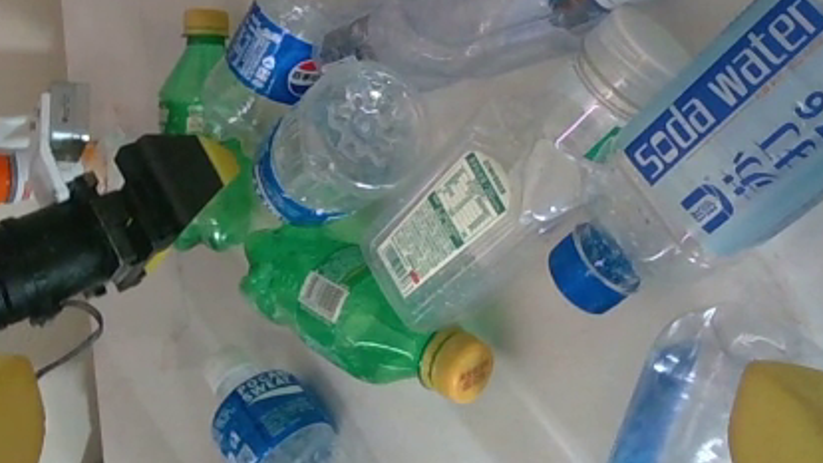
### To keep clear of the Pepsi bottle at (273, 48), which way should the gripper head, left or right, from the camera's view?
right

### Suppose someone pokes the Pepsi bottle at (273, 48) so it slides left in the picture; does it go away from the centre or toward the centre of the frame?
away from the centre

